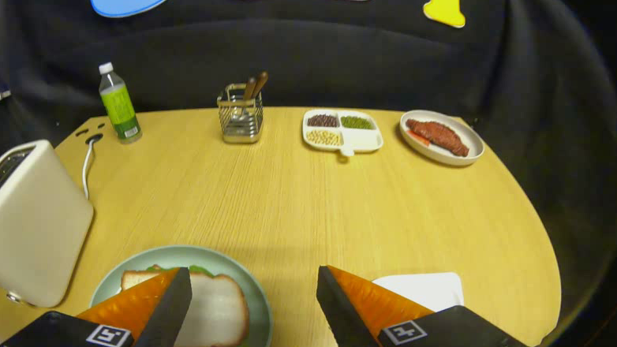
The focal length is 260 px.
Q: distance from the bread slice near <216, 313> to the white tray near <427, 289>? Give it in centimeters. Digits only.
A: 23
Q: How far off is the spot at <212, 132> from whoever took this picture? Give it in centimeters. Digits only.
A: 55
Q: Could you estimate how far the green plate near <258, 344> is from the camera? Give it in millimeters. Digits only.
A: 186
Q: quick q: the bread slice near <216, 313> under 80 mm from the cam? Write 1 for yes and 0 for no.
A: 0
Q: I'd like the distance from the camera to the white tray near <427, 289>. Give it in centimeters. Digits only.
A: 25
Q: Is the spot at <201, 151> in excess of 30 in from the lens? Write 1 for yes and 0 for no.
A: 0
